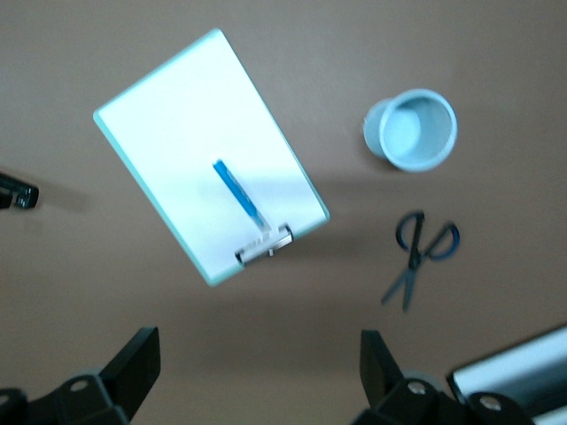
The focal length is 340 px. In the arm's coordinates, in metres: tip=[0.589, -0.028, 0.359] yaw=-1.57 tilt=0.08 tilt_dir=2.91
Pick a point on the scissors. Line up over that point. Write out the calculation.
Scissors: at (418, 256)
Where the gripper would land: (280, 206)
Gap right in the image ≈ 0.213 m
Gap up in the image ≈ -0.081 m
Image right, in the arm's axes = (cos(yaw), sin(yaw)) = (cos(-1.57), sin(-1.57)) = (0.001, -1.000)
Image up, in the arm's axes = (-sin(yaw), cos(yaw)) = (1.000, 0.001)
Move = gap right * image right + gap up * image up = 0.213 * (0.001, -1.000) + (-0.081) * (1.000, 0.001) = (-0.081, -0.213) m
Target = tip + move = (0.589, -0.028) + (-0.081, -0.213) = (0.508, -0.241) m
Length of the move = sqrt((-0.081)^2 + (-0.213)^2) = 0.228 m
Lined up before the move (within 0.02 m)? 0.228 >= 0.02, so no
